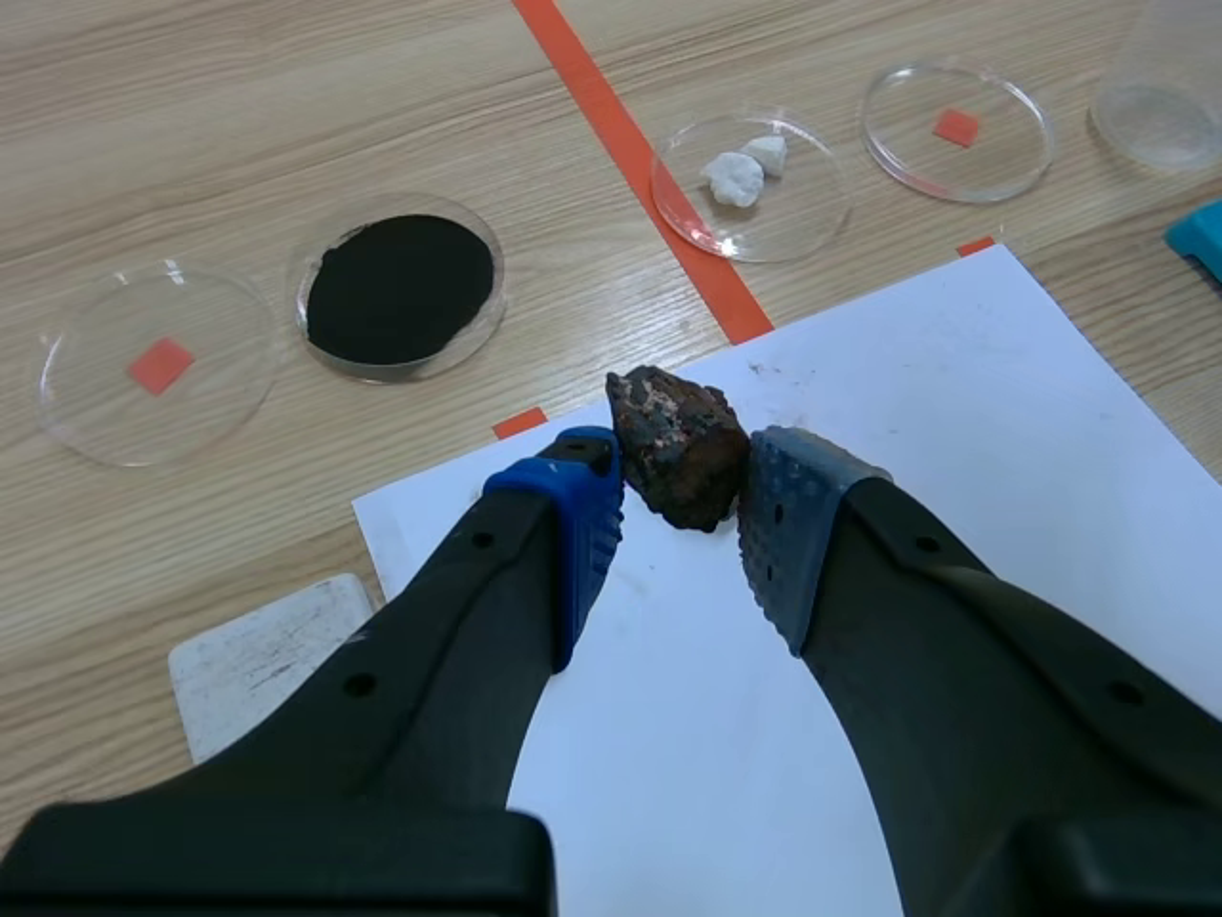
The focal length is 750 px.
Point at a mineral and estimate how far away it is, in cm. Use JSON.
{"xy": [678, 449], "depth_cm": 13.1}
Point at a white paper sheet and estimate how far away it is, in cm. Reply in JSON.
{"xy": [993, 383], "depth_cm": 29.5}
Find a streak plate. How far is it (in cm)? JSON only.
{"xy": [270, 660], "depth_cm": 22.9}
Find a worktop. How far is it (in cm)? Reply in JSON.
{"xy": [174, 155], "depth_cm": 33.4}
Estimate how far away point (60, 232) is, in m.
0.313
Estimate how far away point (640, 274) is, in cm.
31.1
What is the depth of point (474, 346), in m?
0.291
